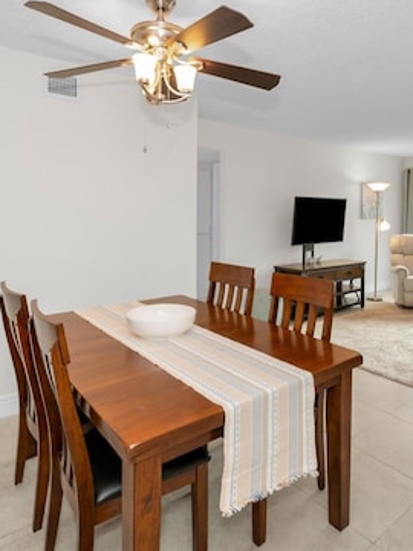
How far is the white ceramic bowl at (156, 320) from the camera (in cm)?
182.3
